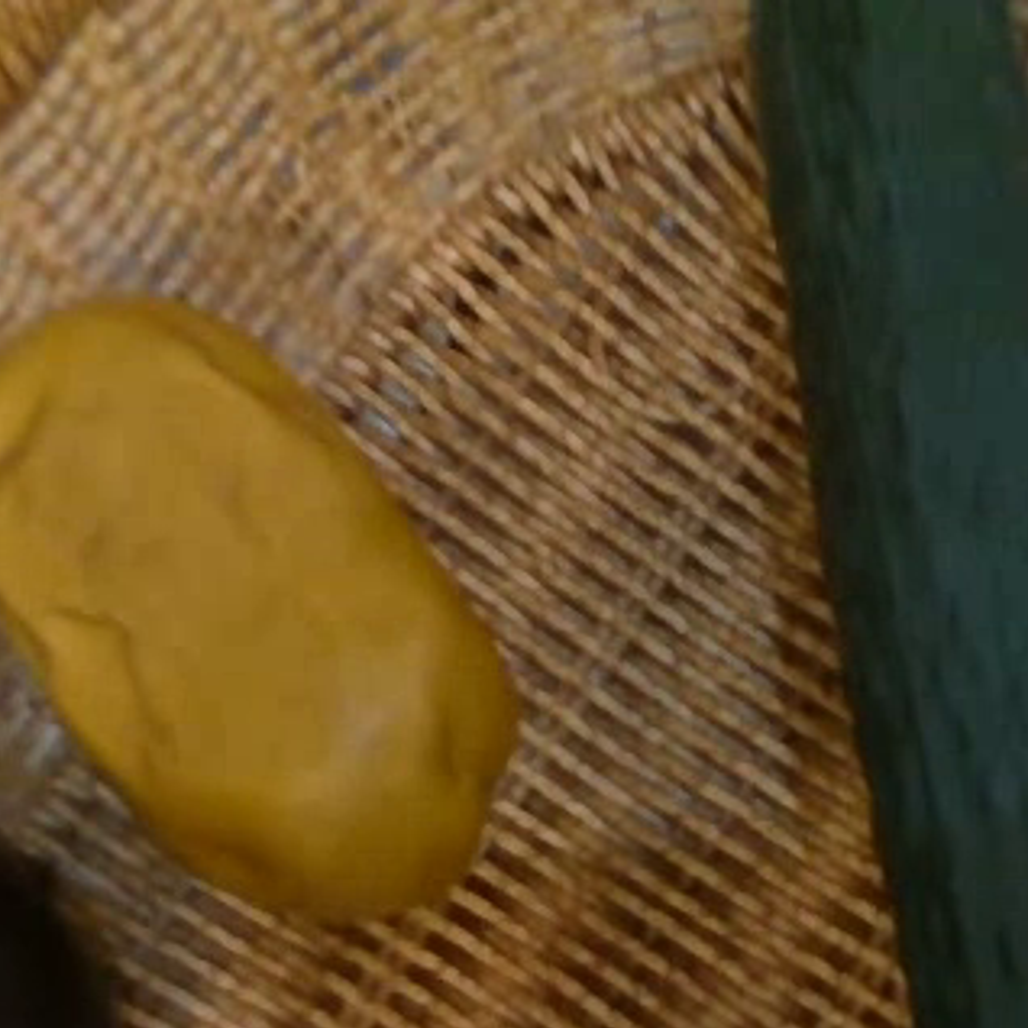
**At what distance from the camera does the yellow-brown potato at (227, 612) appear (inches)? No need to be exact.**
9

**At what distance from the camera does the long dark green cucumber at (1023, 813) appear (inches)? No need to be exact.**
9

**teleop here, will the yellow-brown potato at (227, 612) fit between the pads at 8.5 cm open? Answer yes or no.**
yes

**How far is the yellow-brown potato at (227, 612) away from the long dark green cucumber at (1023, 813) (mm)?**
98

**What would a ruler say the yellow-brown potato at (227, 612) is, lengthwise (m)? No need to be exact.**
0.09

